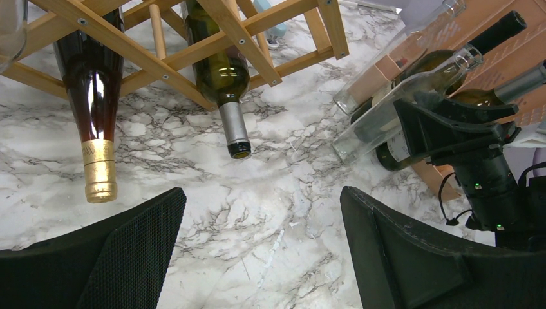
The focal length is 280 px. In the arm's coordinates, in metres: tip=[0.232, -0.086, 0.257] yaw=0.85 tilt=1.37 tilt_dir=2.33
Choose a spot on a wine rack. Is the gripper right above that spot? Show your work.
Wine rack: pixel (73, 15)
Where the gripper would land: (188, 256)
Gap right in the image ≈ -0.146 m
Gap up in the image ≈ 0.166 m
Image right, in the arm's axes = (cos(yaw), sin(yaw)) = (cos(0.85), sin(0.85)) = (0.660, 0.751)
Image up, in the arm's axes = (-sin(yaw), cos(yaw)) = (-0.751, 0.660)
Move = gap right × image right + gap up × image up = -0.146 × (0.660, 0.751) + 0.166 × (-0.751, 0.660) = (-0.221, 0.000) m
New position = tip + move = (0.232, -0.086) + (-0.221, 0.000) = (0.011, -0.086) m
Length of the move = √((-0.221)² + 0.000²) = 0.221 m
Lined up (within 0.02 m)? 0.221 ≥ 0.02, so no
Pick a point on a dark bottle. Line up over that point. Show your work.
Dark bottle: pixel (89, 64)
Where the gripper would land: (188, 256)
Gap right in the image ≈ -0.143 m
Gap up in the image ≈ 0.175 m
Image right, in the arm's axes = (cos(yaw), sin(yaw)) = (cos(0.85), sin(0.85)) = (0.660, 0.751)
Image up, in the arm's axes = (-sin(yaw), cos(yaw)) = (-0.751, 0.660)
Move = gap right × image right + gap up × image up = -0.143 × (0.660, 0.751) + 0.175 × (-0.751, 0.660) = (-0.226, 0.008) m
New position = tip + move = (0.232, -0.086) + (-0.226, 0.008) = (0.006, -0.078) m
Length of the move = √((-0.226)² + 0.008²) = 0.226 m
Lined up before moving (within 0.02 m)? 0.226 ≥ 0.02, so no
